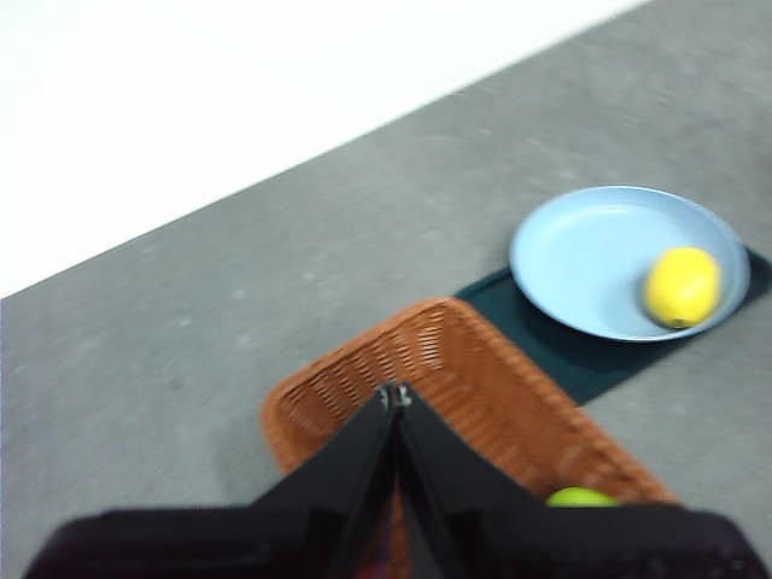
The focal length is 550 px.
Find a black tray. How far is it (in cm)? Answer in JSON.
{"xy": [588, 364], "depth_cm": 47.5}
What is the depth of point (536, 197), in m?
0.645
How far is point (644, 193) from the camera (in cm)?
58.3
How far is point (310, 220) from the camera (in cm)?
69.3
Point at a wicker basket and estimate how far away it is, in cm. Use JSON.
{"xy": [438, 344], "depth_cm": 48.7}
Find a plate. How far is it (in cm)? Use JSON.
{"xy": [585, 250], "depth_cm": 56.7}
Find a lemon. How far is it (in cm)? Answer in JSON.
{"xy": [682, 288], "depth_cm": 46.6}
